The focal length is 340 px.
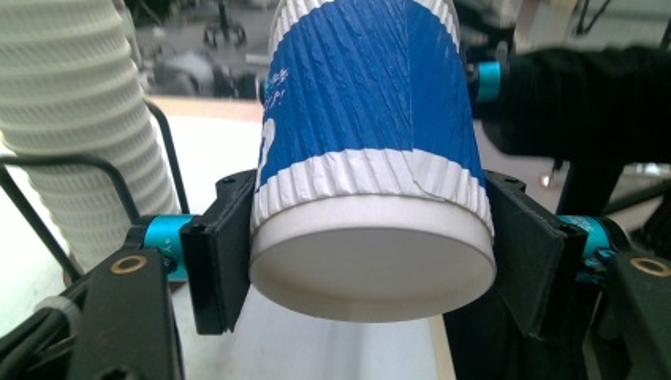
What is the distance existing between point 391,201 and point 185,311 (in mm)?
240

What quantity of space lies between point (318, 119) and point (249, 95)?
204.1 centimetres

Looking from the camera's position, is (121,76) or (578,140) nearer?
(121,76)

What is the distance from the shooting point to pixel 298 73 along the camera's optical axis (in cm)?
9.5

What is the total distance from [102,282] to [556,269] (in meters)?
0.09

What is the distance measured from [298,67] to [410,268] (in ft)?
0.20

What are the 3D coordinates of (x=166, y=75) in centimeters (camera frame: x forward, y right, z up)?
(185.4, -91.0, 61.5)

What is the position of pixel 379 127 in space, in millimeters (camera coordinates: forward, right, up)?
(79, 10, 14)

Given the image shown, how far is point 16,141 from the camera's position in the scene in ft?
0.60

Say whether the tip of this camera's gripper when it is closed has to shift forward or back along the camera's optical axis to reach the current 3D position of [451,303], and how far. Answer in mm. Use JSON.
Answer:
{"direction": "back", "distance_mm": 22}

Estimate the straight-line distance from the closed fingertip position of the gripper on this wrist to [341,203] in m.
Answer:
0.04

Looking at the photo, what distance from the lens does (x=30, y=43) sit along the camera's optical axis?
0.16 m

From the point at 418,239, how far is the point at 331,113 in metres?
0.04

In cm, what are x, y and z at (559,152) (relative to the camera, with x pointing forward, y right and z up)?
(36.2, 23.9, 3.8)

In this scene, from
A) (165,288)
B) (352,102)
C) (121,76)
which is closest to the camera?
(165,288)

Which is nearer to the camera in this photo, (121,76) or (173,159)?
(121,76)

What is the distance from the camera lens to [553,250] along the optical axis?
72mm

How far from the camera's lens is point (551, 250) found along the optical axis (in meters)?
0.07

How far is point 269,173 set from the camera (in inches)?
3.38

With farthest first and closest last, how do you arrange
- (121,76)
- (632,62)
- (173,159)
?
(632,62)
(173,159)
(121,76)

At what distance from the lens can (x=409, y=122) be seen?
0.265 feet

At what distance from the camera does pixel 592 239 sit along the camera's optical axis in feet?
0.26

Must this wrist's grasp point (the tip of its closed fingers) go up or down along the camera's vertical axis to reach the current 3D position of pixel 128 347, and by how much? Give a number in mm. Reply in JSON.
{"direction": "down", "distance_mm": 16}

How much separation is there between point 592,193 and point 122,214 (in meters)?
0.50

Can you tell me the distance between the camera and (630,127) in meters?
0.33

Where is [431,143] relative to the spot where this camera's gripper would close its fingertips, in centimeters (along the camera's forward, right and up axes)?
(-3.3, 1.2, 1.7)

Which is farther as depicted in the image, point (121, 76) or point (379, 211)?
point (121, 76)
